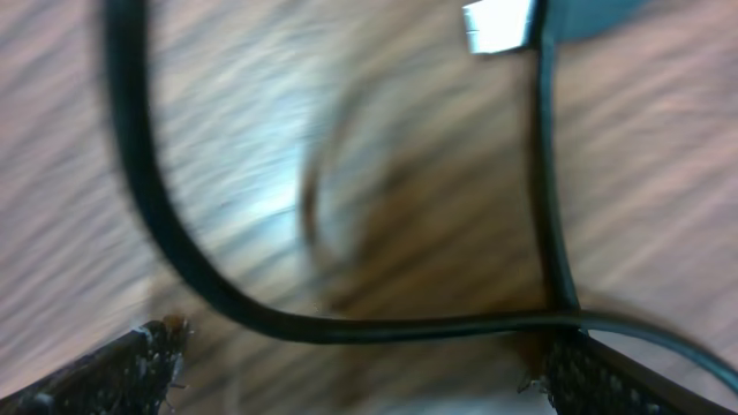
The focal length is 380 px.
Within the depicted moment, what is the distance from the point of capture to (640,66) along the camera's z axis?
0.092 metres

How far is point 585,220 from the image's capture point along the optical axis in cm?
9.5

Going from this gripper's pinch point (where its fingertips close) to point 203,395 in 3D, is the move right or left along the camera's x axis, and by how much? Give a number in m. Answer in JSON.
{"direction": "left", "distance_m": 0.043}

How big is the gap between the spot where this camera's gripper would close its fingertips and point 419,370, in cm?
1.7

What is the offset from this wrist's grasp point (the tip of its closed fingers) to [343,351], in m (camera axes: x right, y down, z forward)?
(-0.006, 0.003, 0.003)

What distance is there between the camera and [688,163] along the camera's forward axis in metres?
0.094

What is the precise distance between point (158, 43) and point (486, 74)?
0.083 m

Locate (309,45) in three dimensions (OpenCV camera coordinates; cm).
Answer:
(-1.4, -4.0, 9.3)

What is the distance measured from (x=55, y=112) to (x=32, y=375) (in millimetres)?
70

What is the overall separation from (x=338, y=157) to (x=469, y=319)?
5.4 cm

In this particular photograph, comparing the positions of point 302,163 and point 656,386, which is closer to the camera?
point 656,386

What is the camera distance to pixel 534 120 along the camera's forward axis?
9.4 centimetres

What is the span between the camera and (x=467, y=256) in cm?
9.6

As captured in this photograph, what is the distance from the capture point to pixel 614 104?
0.305 feet

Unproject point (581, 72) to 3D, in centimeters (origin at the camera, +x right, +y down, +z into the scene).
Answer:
(5.4, -3.3, 9.3)

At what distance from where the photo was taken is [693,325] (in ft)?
0.316

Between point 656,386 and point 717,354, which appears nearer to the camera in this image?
point 656,386

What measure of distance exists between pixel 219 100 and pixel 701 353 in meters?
0.140

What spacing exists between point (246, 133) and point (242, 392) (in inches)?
2.69

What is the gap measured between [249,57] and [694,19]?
0.110 m

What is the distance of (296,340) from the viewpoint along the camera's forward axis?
0.321 ft

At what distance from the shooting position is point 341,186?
0.313 feet

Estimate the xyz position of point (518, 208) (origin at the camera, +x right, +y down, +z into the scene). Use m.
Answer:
(0.039, 0.001, 0.095)
